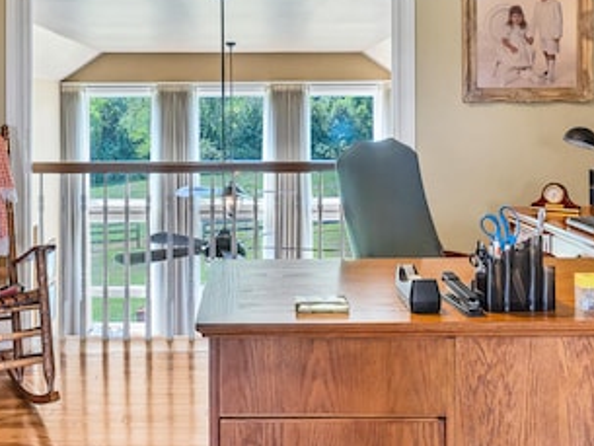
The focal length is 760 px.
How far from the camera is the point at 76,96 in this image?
866 centimetres

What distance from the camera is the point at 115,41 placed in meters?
7.98

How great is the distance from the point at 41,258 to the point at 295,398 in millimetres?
1910

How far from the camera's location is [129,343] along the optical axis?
12.4ft

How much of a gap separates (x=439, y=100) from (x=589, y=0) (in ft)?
2.72

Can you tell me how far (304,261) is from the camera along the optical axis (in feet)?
7.14

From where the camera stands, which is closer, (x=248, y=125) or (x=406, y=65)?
(x=406, y=65)

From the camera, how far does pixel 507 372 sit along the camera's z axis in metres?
1.54

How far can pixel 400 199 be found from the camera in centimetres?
314

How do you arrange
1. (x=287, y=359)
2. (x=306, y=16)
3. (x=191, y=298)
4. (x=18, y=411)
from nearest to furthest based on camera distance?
(x=287, y=359)
(x=18, y=411)
(x=191, y=298)
(x=306, y=16)

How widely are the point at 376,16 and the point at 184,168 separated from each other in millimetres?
3753

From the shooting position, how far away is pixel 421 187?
3.23m

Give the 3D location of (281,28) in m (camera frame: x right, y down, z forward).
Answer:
(-0.16, -1.97, 7.54)

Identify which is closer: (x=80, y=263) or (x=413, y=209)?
(x=413, y=209)

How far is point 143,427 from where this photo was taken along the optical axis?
2.81 metres

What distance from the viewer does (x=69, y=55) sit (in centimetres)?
799

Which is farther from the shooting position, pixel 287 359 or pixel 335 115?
pixel 335 115

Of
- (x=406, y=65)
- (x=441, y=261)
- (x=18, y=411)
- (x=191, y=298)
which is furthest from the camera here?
(x=191, y=298)

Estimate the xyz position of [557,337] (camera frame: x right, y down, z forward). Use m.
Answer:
(0.51, 0.22, 1.54)

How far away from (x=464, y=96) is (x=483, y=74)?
0.13m

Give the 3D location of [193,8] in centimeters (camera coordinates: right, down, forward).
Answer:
(-93, -194, 670)

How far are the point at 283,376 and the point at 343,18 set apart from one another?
19.7 feet

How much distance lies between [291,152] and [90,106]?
2425 mm
